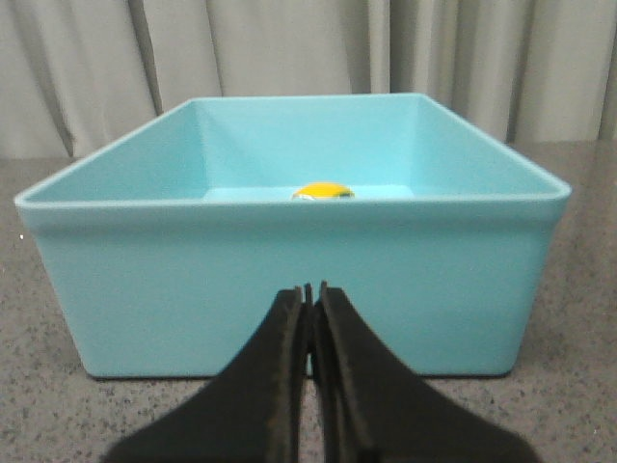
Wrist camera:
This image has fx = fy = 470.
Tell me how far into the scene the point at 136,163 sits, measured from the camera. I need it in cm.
33.3
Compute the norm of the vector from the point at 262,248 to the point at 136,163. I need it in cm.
16.9
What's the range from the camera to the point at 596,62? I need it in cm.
64.9
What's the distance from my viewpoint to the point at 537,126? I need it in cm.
71.0
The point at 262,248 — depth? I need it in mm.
207
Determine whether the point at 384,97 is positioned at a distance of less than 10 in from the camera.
no
